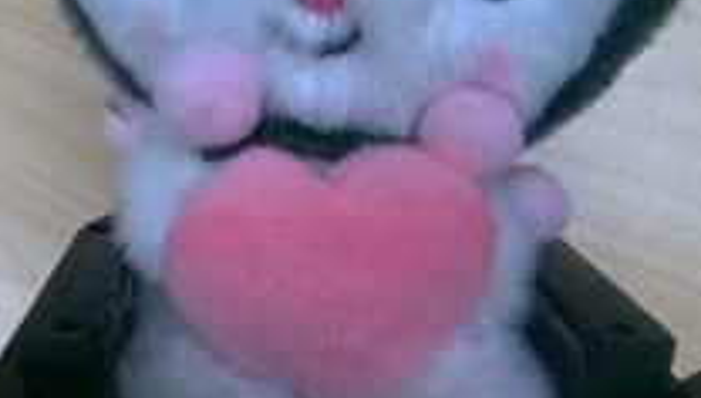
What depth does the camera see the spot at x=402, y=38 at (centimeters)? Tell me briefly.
The spot at x=402, y=38 has a depth from the camera of 6 centimeters.

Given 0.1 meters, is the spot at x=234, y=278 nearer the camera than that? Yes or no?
yes

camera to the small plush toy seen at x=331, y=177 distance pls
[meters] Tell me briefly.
The small plush toy seen at x=331, y=177 appears at a camera distance of 0.07 meters.

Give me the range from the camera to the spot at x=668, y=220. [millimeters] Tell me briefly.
Measured from the camera, the spot at x=668, y=220 is 183 millimeters away.

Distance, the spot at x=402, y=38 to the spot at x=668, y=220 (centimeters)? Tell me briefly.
The distance of the spot at x=402, y=38 from the spot at x=668, y=220 is about 14 centimeters.

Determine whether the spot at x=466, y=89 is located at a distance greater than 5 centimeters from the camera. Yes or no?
yes

